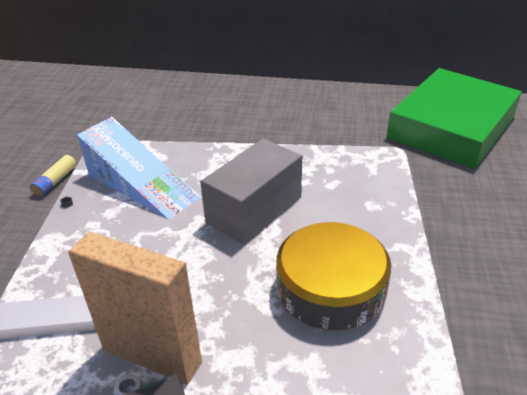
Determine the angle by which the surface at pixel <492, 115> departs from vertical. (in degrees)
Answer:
Approx. 90°.
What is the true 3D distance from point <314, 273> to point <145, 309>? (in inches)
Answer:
Approx. 5in.
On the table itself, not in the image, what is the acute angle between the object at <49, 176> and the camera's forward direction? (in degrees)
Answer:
Approx. 22°.
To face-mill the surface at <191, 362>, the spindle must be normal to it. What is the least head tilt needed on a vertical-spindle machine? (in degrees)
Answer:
Approx. 90°.
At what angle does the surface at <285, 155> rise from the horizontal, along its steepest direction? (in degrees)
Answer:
Approx. 0°.
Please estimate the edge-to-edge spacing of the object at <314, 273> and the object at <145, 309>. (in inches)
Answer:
Approx. 3in.
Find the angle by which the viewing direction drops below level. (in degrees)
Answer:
Approx. 39°.
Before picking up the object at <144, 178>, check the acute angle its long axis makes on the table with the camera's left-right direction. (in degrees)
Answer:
Approx. 38°.
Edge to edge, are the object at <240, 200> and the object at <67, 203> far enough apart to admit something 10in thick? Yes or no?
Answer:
No.
